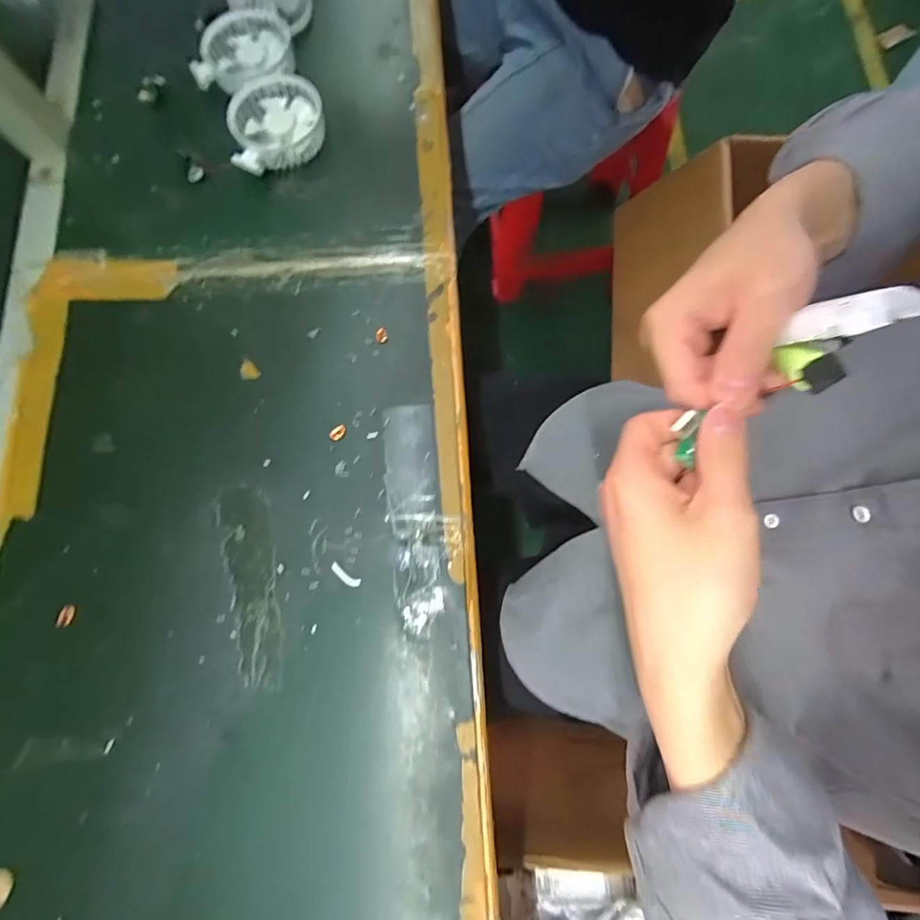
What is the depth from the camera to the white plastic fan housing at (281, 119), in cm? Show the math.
Edge pixels: (276, 74), (276, 172)
Real span across the view ≈ 10.2 cm
Apparent span = 172 - 74 = 98 px
Focal length ≈ 460 px
Distance from the camera = focal length * real span / apparent span = 460 * 10.2 / 98 = 47.9 cm
